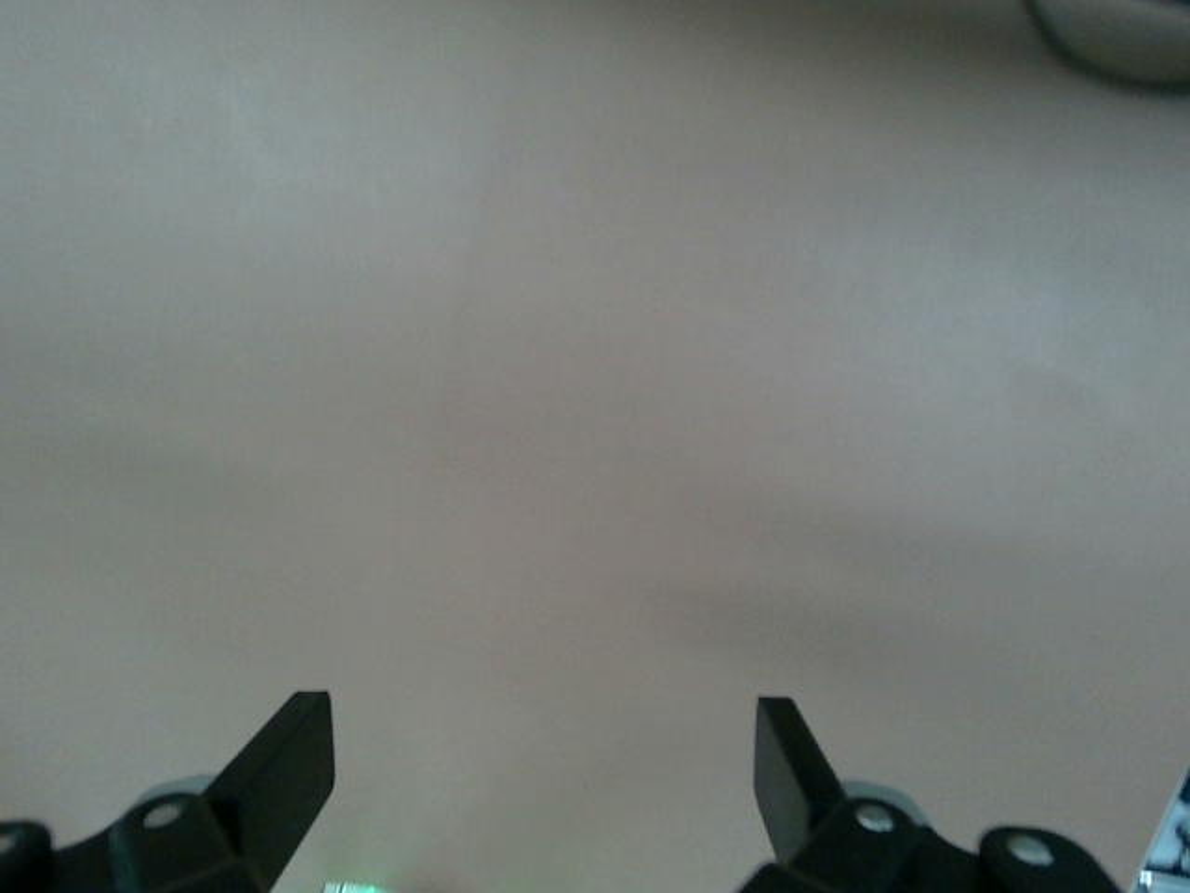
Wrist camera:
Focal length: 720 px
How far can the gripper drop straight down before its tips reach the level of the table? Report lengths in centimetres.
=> 43.9 cm.
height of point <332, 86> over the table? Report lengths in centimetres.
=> 0.0 cm.
